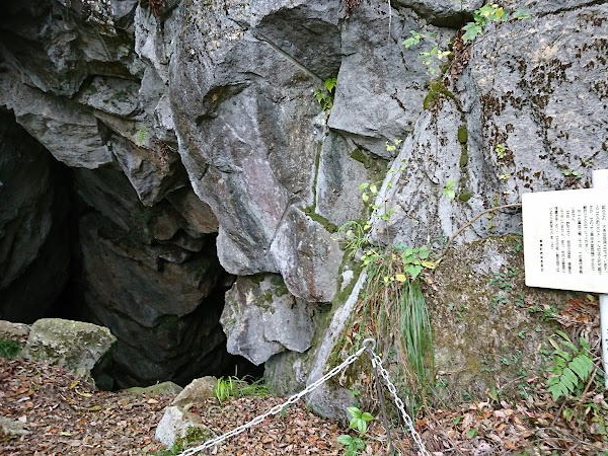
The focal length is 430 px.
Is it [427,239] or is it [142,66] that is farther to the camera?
[142,66]

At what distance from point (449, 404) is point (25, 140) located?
940 cm

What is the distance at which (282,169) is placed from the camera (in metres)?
5.06

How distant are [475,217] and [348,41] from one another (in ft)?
7.51

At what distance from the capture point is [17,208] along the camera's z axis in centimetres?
906

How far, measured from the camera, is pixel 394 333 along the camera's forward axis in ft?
11.4

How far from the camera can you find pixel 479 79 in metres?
3.54

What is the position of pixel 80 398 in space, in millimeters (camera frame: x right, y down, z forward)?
(-2770, 2123, 5508)

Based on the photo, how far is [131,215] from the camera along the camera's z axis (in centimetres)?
981

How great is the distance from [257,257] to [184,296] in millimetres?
5197

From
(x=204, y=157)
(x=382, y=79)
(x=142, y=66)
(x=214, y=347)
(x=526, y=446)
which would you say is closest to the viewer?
(x=526, y=446)

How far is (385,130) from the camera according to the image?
4335mm

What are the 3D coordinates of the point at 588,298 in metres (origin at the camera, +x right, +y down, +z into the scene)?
(1.93, 0.48, 2.86)

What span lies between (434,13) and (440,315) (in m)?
2.67

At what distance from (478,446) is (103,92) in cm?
762

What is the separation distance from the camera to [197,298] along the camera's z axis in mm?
10384

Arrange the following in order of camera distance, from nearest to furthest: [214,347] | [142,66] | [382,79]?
[382,79] → [142,66] → [214,347]

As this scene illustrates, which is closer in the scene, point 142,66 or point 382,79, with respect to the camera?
point 382,79

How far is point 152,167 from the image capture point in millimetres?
7862

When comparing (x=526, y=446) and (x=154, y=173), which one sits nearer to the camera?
(x=526, y=446)

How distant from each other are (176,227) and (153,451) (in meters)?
5.77

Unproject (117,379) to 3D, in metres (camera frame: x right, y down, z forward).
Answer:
(-4.70, 3.82, 11.14)

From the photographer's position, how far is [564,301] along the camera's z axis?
2957mm
